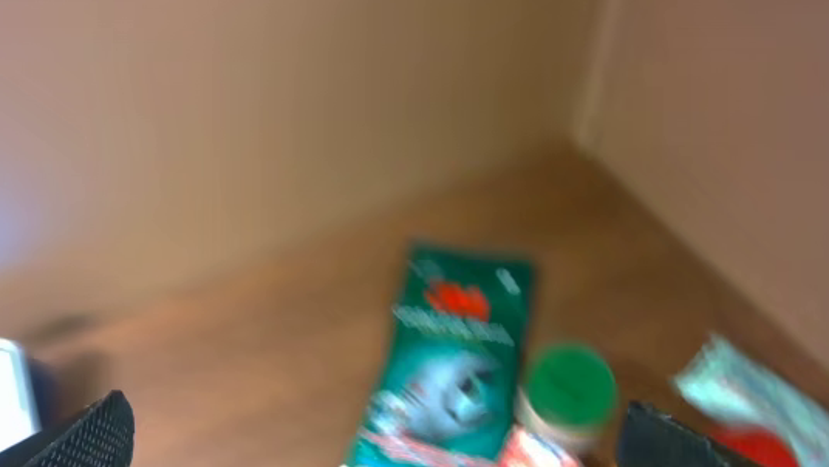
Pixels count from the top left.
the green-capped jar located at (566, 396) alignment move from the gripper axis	153 millimetres to the right, 212 millimetres down
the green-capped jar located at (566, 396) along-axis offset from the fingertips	245 millimetres
